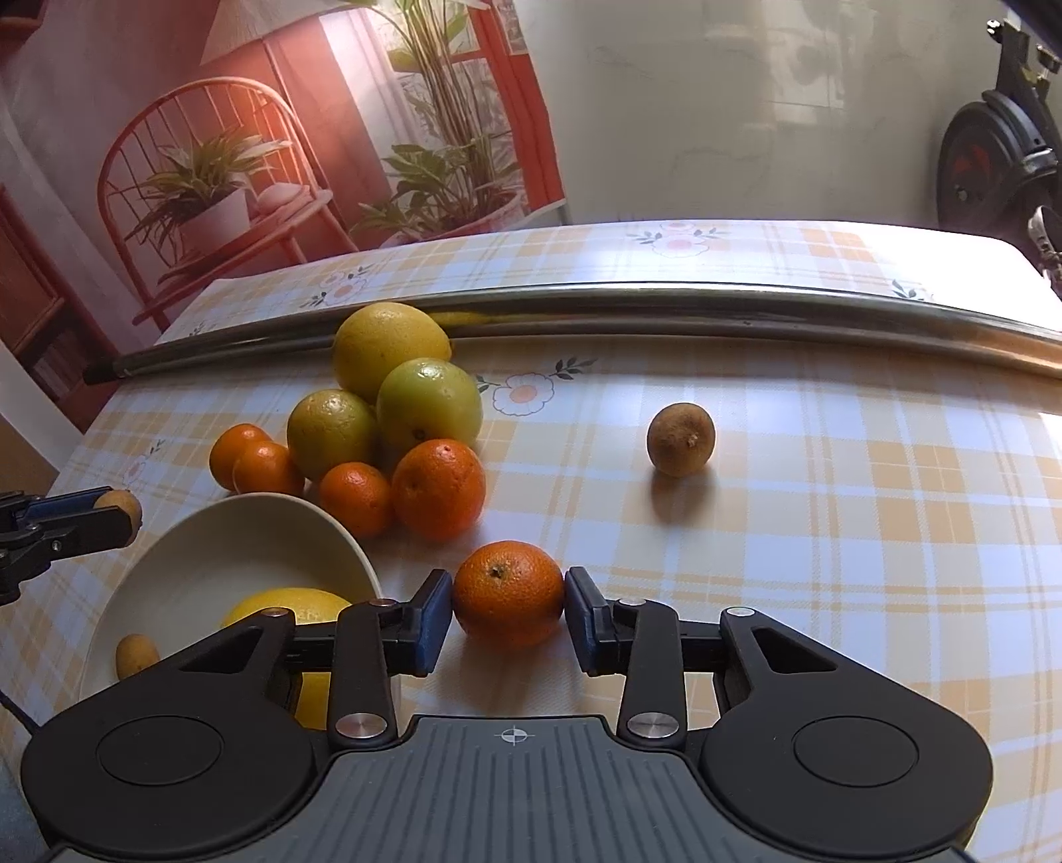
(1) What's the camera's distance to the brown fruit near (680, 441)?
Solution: Roughly 17.5 cm
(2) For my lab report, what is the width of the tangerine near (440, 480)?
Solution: Roughly 3.7 cm
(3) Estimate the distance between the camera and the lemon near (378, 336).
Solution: Roughly 22.7 cm
